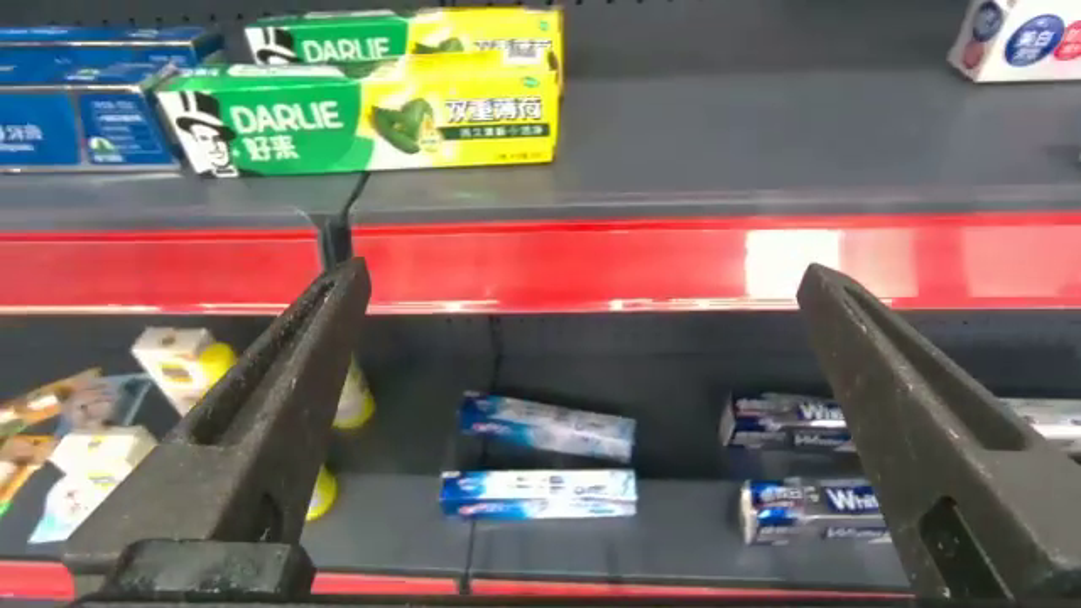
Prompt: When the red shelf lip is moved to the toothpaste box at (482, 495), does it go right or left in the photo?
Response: left

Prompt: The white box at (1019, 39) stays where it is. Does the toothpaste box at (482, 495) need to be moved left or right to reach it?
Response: right

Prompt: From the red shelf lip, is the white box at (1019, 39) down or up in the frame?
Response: up

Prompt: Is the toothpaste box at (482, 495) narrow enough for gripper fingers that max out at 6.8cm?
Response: yes

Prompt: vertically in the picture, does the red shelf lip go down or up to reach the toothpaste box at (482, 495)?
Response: down

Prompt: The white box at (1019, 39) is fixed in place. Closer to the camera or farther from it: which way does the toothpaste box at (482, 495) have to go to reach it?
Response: closer

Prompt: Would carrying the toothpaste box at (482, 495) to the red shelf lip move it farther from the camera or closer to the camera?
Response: closer

